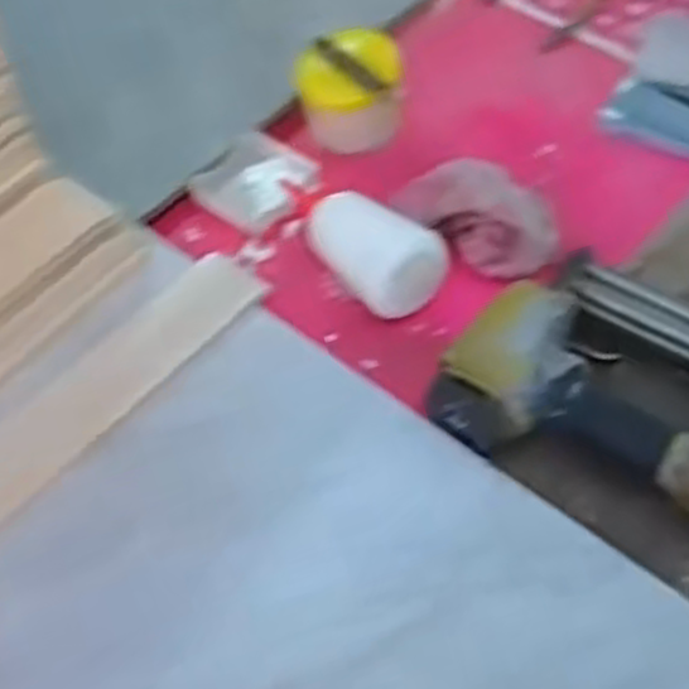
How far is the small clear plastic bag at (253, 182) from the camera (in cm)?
77.5
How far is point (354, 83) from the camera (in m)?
0.730
